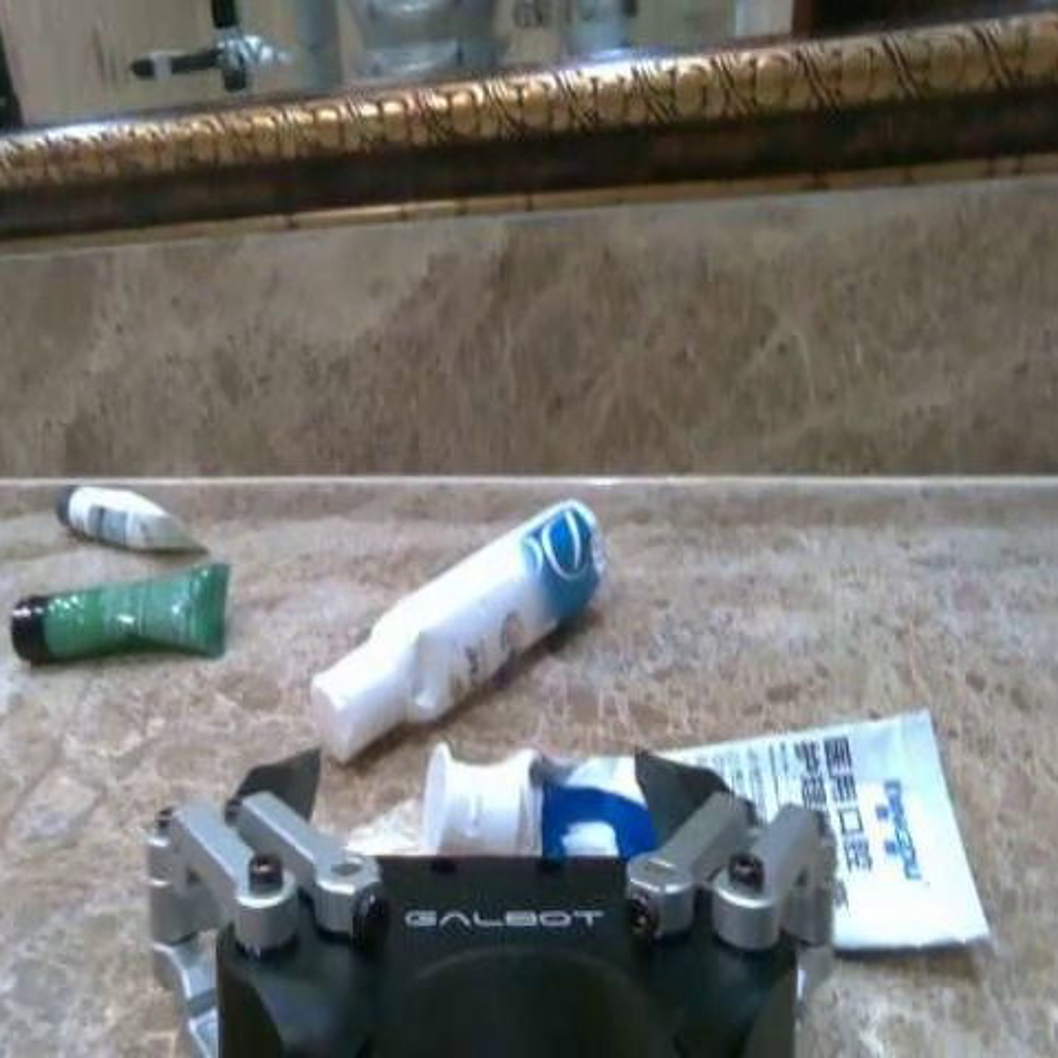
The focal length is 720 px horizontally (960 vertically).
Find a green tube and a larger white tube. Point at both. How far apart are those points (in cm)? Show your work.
Green tube: pixel (124, 620), depth ≈ 34.1 cm
Larger white tube: pixel (461, 629), depth ≈ 28.7 cm
Offset across the image ≈ 15.9 cm
Depth offset = 34.1 - 28.7 = 5.4 cm
Distance = sqrt(offset across the image^2 + depth offset^2) = sqrt(15.9^2 + 5.4^2) = 16.8 cm
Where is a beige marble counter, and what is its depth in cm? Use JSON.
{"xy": [1056, 640], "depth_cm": 29.8}
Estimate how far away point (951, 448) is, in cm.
40.2
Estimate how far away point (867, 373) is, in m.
0.400
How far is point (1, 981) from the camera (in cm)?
22.0
